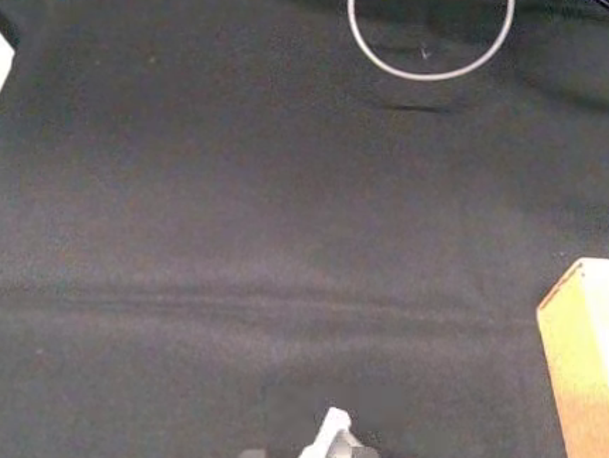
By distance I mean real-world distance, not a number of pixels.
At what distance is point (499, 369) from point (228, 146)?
17.0 centimetres

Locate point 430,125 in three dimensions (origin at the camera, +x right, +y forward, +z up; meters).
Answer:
(0.069, 0.317, 0.057)

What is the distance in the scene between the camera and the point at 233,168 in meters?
0.287

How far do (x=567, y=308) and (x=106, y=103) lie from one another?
0.250m

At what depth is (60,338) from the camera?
223 mm

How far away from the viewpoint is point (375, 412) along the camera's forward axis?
8.56 inches

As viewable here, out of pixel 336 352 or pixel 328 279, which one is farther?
pixel 328 279

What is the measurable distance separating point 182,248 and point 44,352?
0.075 meters

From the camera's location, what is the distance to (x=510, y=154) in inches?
12.17

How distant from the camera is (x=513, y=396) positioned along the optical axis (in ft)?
0.744

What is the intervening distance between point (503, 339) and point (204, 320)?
0.129m

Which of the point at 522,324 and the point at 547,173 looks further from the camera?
the point at 547,173

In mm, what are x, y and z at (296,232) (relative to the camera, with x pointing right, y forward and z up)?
(-4, 266, -2)

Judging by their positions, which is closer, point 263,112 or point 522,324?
point 522,324

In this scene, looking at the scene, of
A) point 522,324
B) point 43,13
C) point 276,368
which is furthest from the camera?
point 43,13

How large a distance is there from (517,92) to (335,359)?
206 millimetres

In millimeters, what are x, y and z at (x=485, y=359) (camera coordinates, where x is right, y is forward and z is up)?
(76, 236, -55)

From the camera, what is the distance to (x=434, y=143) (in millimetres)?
309

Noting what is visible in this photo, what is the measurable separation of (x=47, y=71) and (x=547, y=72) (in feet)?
0.972

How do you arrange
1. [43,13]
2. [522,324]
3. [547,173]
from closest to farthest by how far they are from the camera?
1. [522,324]
2. [547,173]
3. [43,13]

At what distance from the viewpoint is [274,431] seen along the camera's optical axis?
209 millimetres

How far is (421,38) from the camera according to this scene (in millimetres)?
359

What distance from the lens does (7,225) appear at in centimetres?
25.4
